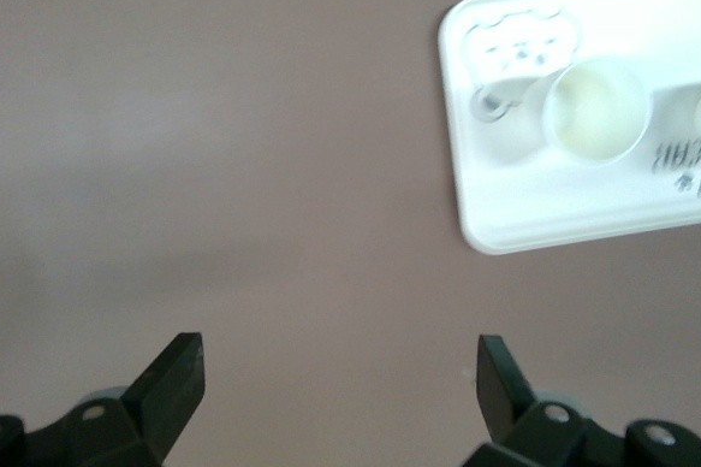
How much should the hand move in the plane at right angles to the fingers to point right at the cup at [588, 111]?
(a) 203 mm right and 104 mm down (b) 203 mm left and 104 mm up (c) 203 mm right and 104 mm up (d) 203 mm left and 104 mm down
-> c
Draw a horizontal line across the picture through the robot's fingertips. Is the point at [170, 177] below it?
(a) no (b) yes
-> a
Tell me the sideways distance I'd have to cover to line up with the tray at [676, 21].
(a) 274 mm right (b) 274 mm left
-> a
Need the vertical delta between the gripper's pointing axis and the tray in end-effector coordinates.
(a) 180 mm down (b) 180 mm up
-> b
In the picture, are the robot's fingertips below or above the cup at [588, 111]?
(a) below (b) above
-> a
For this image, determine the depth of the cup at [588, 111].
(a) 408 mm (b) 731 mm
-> a
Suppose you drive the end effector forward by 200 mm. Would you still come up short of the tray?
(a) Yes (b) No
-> a
